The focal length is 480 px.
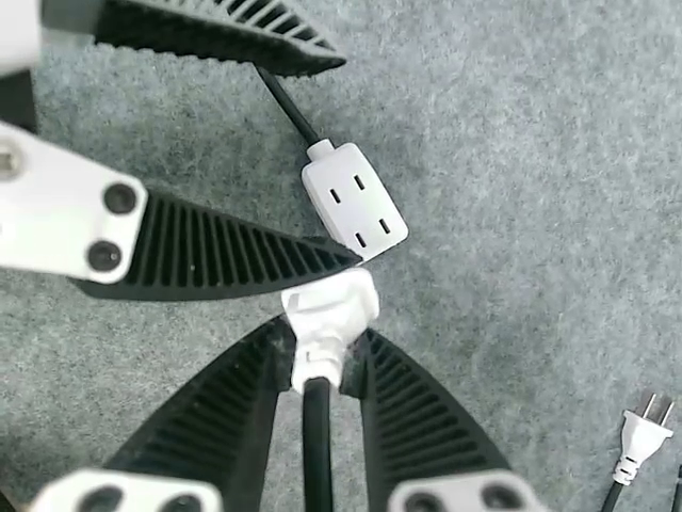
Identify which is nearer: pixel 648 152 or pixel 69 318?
pixel 69 318

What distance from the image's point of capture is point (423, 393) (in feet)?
0.338

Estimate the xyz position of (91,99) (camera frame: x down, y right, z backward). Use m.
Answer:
(-0.067, -0.109, -0.215)

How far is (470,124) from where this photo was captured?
24.4 cm

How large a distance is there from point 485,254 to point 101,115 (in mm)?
194

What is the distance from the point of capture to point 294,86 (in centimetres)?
23.0

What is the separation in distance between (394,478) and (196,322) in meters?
0.165

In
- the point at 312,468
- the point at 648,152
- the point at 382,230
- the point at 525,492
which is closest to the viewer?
the point at 525,492

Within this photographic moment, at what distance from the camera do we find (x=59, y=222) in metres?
0.089

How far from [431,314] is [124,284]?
6.87 inches

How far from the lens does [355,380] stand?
120 mm

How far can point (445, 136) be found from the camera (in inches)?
9.53

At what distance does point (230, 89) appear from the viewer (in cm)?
22.5

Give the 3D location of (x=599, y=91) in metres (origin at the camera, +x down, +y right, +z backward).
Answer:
(-0.084, 0.138, -0.254)

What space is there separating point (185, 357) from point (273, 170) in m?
0.098

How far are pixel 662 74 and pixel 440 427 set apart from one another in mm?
262

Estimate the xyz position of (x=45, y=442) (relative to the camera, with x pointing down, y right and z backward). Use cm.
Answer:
(8.8, -13.3, -22.2)

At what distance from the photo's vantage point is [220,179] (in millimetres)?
227

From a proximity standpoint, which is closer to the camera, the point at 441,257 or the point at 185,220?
the point at 185,220

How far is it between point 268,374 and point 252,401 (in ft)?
0.036

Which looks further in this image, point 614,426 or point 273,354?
point 614,426

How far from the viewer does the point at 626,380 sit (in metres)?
0.267

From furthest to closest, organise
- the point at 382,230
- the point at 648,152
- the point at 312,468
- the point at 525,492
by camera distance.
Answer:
the point at 648,152 → the point at 382,230 → the point at 312,468 → the point at 525,492
